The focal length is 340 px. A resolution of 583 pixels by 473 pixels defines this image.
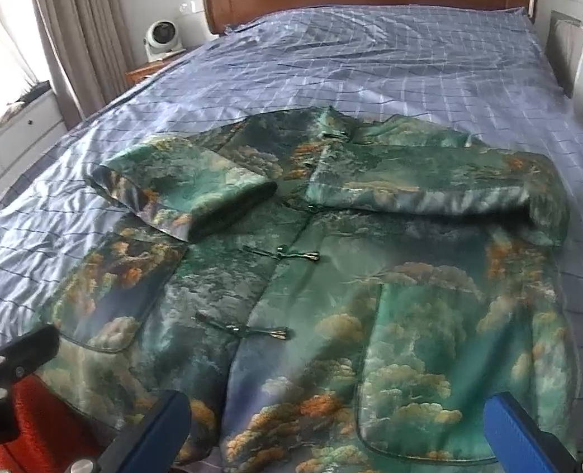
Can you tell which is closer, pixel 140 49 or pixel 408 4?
pixel 408 4

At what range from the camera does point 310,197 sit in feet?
1.222

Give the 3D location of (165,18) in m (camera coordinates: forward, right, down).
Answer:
(1.845, -0.868, -1.472)

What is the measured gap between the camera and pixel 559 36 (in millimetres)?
1192

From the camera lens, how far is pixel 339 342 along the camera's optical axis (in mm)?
231

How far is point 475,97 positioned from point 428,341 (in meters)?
0.697

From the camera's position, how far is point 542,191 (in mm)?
272

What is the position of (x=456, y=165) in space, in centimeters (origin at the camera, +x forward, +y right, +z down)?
(37.1, 19.2, -9.1)

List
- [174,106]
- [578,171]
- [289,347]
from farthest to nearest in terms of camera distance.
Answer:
[174,106]
[578,171]
[289,347]

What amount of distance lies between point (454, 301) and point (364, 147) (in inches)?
10.16

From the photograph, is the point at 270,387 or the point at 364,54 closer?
the point at 270,387

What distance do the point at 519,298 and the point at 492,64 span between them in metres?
1.134

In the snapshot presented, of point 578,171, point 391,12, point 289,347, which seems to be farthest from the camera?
point 391,12

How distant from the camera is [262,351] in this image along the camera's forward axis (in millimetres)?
239

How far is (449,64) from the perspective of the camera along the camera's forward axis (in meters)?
0.918

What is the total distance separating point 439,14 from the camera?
129.7 centimetres

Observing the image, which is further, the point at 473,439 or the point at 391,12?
the point at 391,12

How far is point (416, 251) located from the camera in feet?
0.971

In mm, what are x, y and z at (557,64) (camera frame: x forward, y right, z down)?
(1252, 1337, -1005)

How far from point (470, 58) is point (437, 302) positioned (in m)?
1.199

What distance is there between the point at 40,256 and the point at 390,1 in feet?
5.857

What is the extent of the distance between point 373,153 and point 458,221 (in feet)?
0.474

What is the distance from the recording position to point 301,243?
32.6 cm
